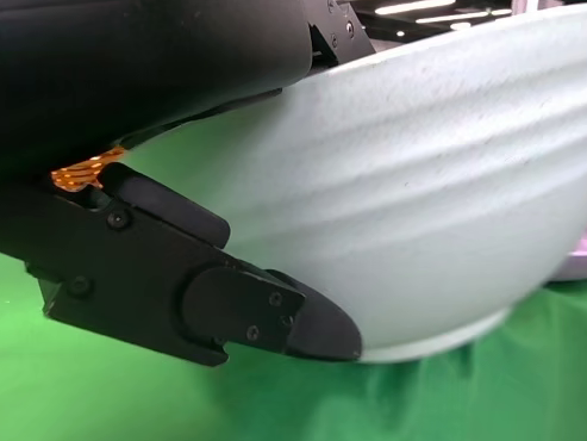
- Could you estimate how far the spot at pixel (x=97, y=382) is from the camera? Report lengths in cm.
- Depth: 19.1cm.
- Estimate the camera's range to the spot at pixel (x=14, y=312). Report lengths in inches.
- Its depth is about 9.7in.
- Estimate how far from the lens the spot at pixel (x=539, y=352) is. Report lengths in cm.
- The spot at pixel (x=539, y=352) sits about 21.9cm away.
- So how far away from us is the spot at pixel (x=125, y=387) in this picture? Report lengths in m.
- The camera is 0.188m from the spot at pixel (x=125, y=387).
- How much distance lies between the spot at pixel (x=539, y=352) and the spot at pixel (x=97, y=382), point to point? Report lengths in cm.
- It's about 19.9cm.
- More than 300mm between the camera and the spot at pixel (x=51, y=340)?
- No
